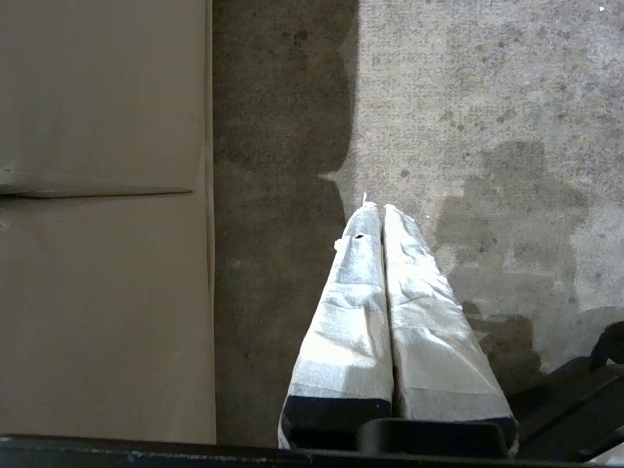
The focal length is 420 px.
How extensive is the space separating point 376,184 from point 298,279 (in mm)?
156

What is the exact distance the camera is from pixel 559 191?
19.60 inches

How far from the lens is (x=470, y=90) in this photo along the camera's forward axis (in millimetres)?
498

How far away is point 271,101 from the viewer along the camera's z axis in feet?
1.730

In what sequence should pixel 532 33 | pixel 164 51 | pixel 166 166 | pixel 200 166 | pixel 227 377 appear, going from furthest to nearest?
pixel 227 377
pixel 532 33
pixel 200 166
pixel 166 166
pixel 164 51

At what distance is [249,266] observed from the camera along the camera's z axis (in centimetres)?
55.2

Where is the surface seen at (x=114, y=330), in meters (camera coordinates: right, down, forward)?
(-0.106, 0.052, 0.232)

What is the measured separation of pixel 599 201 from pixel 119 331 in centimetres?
53.4

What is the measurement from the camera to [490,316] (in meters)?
0.525

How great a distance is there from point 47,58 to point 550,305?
55.6 centimetres

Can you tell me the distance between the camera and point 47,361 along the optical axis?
0.182 m

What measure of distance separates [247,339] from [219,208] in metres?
0.177

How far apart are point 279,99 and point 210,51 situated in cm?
16.1

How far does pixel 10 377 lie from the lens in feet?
0.534

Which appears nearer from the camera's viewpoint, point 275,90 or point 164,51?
point 164,51

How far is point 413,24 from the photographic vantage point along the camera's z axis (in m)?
0.498

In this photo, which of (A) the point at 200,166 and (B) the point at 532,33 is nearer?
(A) the point at 200,166

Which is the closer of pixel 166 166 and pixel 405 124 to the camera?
pixel 166 166

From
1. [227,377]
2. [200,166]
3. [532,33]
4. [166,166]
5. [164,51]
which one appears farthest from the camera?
[227,377]

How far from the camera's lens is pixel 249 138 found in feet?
1.756

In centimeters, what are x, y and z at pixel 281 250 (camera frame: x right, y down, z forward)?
(-3.8, 2.2, 54.5)

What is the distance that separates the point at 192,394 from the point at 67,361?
0.163m

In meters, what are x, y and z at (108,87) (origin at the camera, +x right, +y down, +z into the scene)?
(-0.100, -0.072, 0.214)
